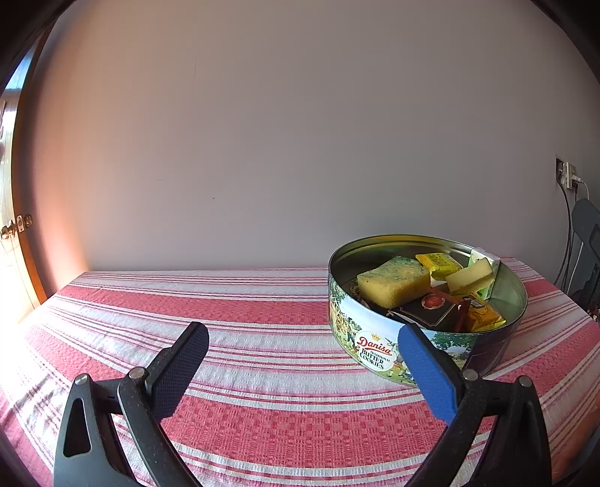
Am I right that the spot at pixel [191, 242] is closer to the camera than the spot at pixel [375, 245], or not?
no
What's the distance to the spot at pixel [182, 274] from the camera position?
358 millimetres
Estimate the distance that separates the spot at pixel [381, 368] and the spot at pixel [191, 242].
333 millimetres
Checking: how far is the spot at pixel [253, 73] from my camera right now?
256 millimetres
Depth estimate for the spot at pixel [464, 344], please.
127 millimetres
